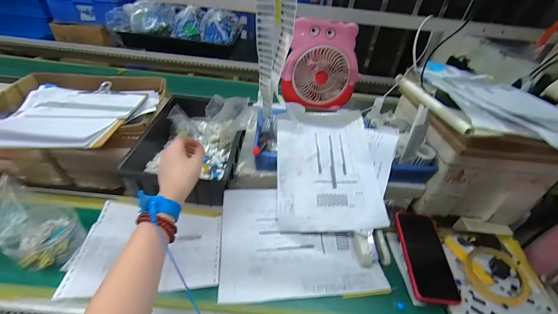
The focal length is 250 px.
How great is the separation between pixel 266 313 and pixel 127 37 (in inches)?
52.59

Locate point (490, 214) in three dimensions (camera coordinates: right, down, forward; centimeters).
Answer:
(52.7, 14.3, 62.4)

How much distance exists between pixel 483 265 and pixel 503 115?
28.2cm

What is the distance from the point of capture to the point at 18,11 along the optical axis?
1579 millimetres

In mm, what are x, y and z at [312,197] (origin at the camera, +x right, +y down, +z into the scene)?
(69, 83, 509)

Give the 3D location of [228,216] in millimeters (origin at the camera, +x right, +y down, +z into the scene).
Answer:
(-98, 115, 479)

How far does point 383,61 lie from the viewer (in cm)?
128.7

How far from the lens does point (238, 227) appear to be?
18.98 inches

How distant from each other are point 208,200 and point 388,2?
3.933 feet

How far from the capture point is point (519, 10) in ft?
1.132

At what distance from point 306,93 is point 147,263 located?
0.699 meters

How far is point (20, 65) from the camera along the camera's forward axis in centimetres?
108.1

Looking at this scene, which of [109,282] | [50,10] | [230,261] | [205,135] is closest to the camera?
[109,282]

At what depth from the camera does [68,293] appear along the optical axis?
38.4 cm

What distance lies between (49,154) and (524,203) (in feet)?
3.734

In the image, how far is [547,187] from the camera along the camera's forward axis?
1.799ft

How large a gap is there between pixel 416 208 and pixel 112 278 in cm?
62.9

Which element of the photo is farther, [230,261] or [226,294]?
[230,261]

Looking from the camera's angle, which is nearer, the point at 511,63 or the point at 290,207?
the point at 290,207

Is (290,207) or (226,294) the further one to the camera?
(290,207)

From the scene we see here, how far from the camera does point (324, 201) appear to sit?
0.505 meters

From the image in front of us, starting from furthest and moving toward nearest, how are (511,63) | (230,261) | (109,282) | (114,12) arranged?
(114,12) > (511,63) > (230,261) > (109,282)

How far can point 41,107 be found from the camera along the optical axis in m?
0.580
